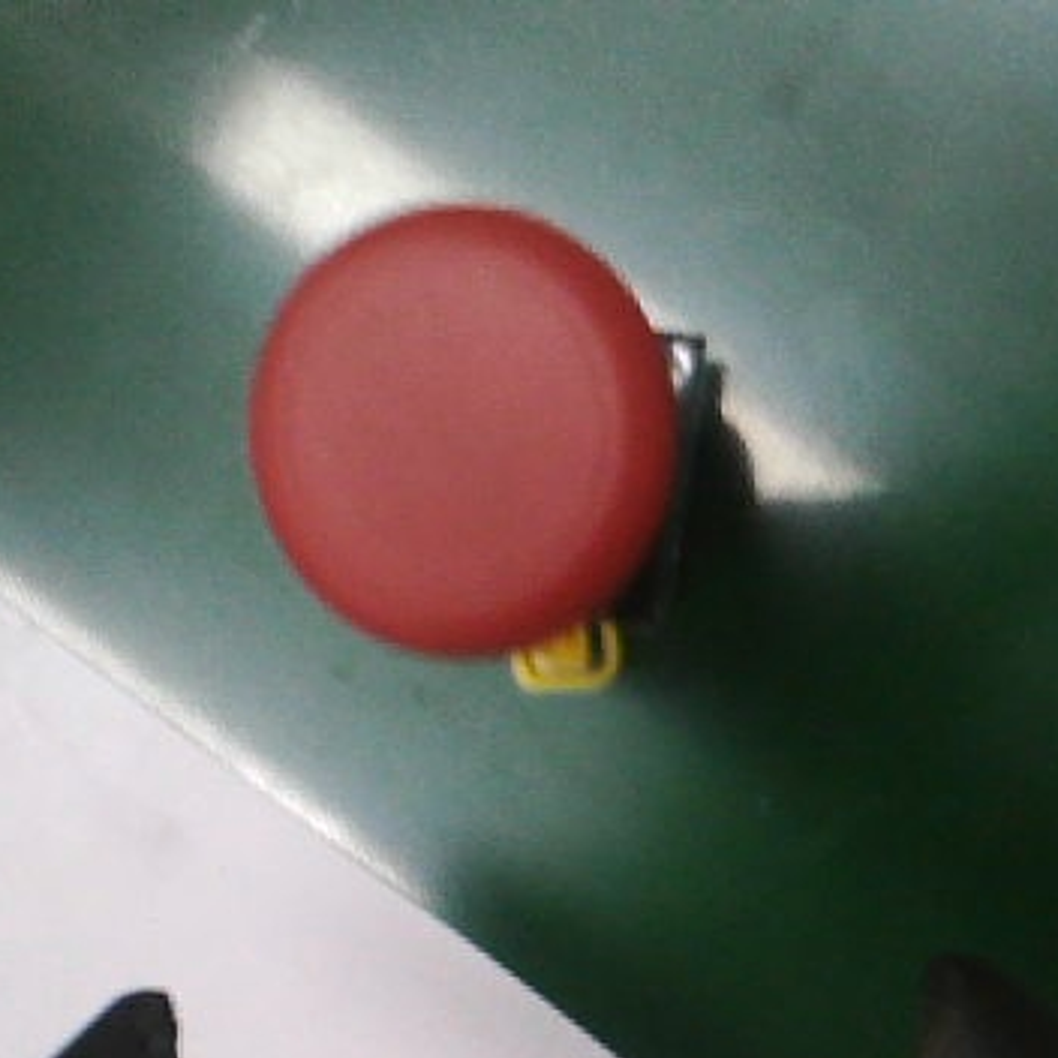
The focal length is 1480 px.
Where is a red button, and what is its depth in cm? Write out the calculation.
Pixel: (461, 398)
Edge pixels: (462, 208), (462, 653)
Size in pixels = 653 − 208 = 445 px
Actual size ≈ 3.4 cm
Depth = focal length × actual size / size in pixels = 1480 × 3.4 / 445 = 11.3 cm
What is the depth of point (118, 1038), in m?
0.10
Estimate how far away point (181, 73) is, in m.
0.20
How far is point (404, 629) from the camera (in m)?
0.12
